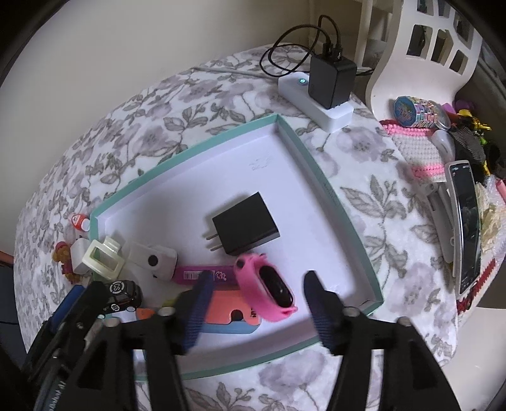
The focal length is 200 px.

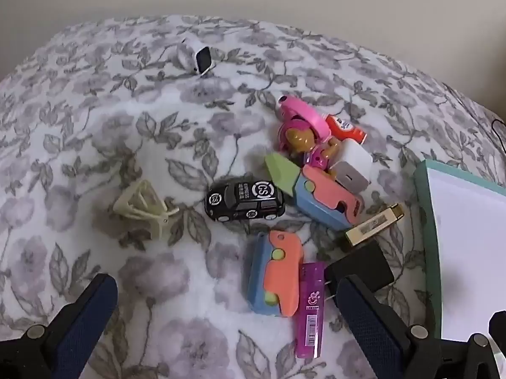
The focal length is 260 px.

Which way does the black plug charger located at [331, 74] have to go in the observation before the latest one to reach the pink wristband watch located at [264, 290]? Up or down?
Down
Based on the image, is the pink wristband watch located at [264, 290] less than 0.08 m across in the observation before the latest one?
Yep
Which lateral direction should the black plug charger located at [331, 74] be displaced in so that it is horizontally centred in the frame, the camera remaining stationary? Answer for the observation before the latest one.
Left
